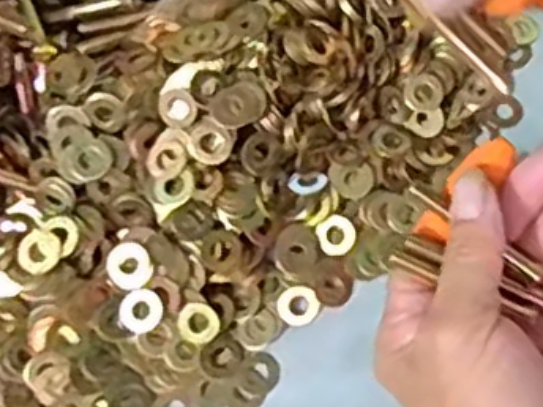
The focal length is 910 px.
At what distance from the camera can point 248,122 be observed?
1.243ft

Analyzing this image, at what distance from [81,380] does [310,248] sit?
0.339 ft

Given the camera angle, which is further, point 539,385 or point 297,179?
point 297,179

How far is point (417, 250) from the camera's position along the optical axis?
0.32 meters

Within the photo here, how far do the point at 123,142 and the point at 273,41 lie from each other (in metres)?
0.07

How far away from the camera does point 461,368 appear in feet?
0.91

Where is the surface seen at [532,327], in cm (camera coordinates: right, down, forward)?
(9.4, 4.6, 32.4)

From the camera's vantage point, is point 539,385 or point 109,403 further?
point 109,403

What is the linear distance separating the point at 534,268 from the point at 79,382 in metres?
0.19

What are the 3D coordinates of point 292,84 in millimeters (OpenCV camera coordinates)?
(9, -50, 385)

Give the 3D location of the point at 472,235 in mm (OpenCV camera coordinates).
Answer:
(67, 11, 303)

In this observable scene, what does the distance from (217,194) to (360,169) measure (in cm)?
6.0

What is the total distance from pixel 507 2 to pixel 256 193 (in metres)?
0.14

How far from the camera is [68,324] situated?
1.296ft

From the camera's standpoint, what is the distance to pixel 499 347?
0.28 metres

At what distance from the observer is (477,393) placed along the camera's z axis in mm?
271

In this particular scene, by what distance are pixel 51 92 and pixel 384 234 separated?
15.0 centimetres

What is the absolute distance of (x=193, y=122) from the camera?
38.1 centimetres

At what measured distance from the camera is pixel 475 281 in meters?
0.29

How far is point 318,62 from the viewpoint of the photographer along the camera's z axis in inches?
15.06
